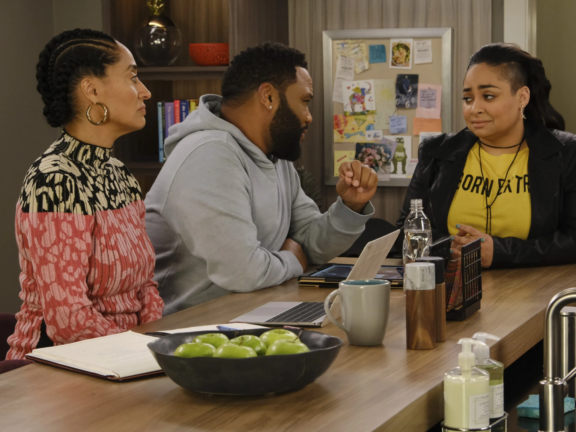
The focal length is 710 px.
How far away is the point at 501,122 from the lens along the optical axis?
2.44 meters

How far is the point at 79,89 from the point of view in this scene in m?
1.80

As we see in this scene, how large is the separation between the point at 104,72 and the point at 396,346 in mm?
1029

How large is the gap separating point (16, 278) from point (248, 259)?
244 cm

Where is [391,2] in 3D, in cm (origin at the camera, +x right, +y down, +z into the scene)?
(56, -117, 390)

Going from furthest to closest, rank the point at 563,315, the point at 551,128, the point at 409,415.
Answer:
the point at 551,128
the point at 563,315
the point at 409,415

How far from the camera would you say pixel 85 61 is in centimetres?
180

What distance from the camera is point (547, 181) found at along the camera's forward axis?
237cm

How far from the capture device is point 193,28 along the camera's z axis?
4.13 m

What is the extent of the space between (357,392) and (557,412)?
0.32m

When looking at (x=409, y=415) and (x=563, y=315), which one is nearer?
(x=409, y=415)

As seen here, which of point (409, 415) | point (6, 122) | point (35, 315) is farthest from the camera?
point (6, 122)

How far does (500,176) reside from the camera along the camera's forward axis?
248cm

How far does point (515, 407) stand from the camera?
4.59 ft

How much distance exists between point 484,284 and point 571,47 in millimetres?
2360

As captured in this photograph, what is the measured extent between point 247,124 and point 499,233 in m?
0.94

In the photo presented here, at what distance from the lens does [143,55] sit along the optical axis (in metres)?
3.99

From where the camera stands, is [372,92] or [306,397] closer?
[306,397]

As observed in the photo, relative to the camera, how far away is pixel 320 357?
1.05 meters

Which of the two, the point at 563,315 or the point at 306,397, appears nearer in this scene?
the point at 306,397

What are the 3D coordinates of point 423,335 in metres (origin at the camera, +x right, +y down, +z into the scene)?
(0.24, 0.21, 1.28)

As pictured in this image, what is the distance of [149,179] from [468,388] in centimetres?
343

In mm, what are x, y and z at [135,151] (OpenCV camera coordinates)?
(-891, -376, 4182)
